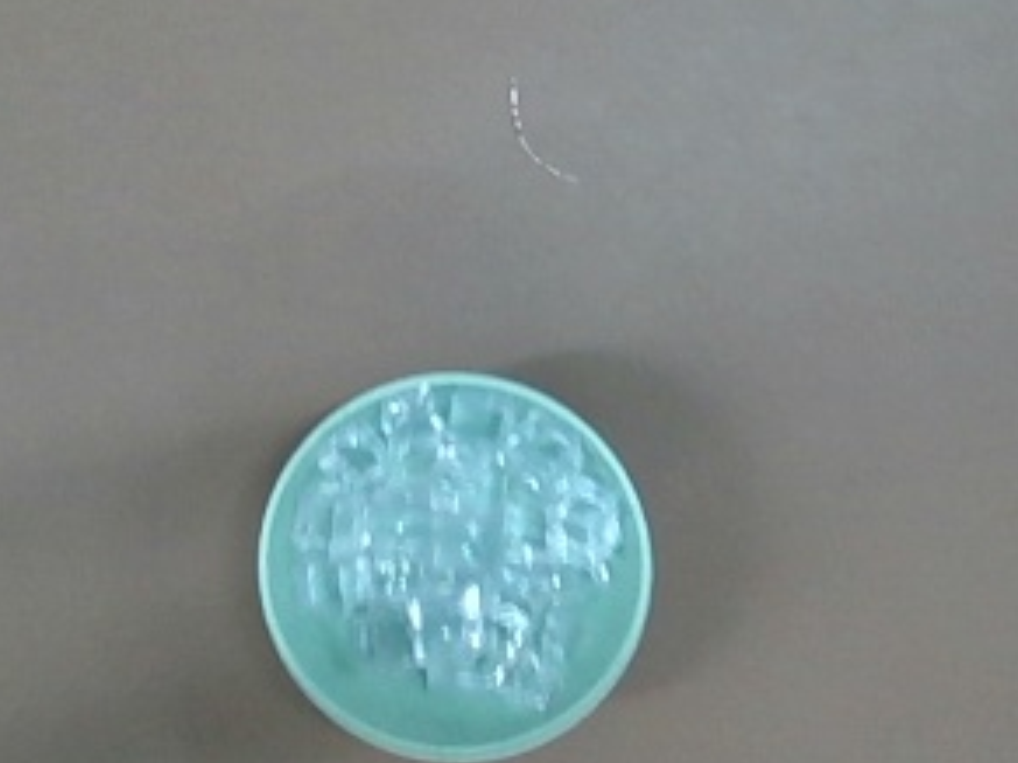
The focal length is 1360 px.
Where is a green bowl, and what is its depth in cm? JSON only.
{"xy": [397, 715], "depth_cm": 47.8}
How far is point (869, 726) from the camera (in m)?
0.519
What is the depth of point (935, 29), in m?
0.490
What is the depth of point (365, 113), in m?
0.496
